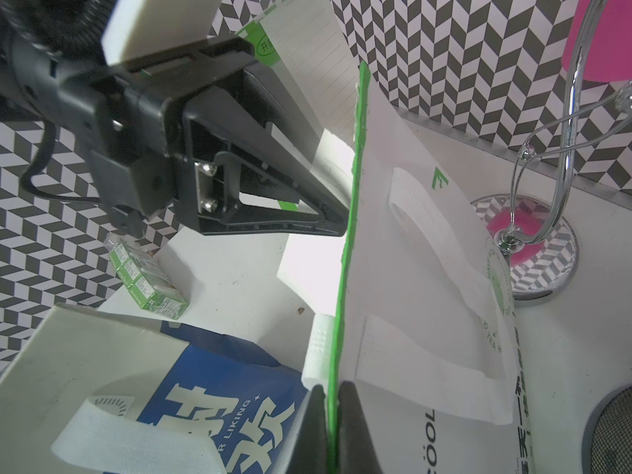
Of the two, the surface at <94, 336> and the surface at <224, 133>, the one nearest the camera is the surface at <224, 133>.
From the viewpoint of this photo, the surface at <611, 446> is 19.6 cm away.
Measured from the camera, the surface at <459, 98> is 43.8 cm away.
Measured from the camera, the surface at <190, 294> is 46.1 cm away.
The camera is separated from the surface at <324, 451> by 6.2 cm.
